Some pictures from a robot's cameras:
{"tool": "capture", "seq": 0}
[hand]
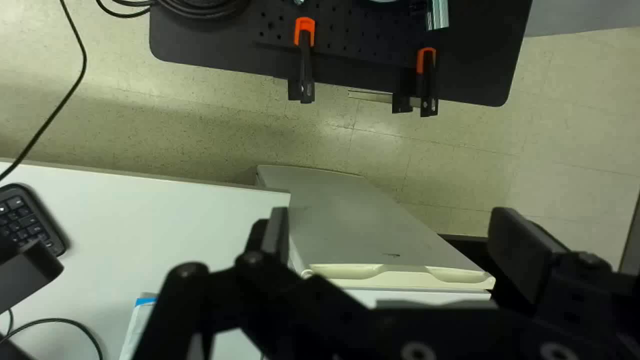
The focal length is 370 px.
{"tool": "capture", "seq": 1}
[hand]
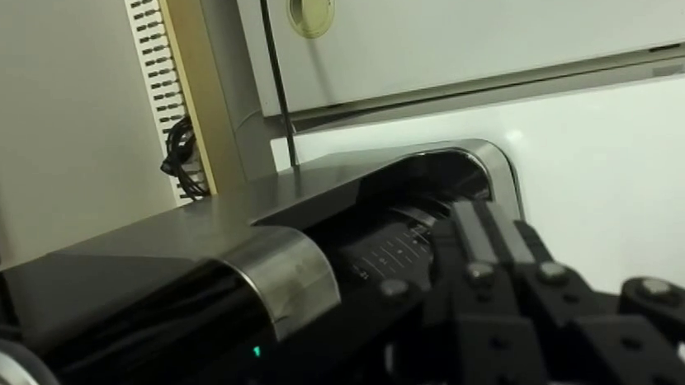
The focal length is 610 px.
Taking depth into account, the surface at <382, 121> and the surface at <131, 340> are 0.35 metres apart.
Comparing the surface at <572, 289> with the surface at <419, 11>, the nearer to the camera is the surface at <572, 289>.
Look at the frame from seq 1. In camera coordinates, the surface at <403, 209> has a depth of 0.43 metres.
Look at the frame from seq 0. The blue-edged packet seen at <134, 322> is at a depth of 0.87 metres.
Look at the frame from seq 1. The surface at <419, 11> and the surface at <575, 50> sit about 0.17 metres from each other.
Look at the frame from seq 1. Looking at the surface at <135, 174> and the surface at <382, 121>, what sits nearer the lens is the surface at <382, 121>.
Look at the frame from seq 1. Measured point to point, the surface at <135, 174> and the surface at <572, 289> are 0.61 metres apart.
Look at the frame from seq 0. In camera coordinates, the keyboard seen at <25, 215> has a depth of 0.73 metres.
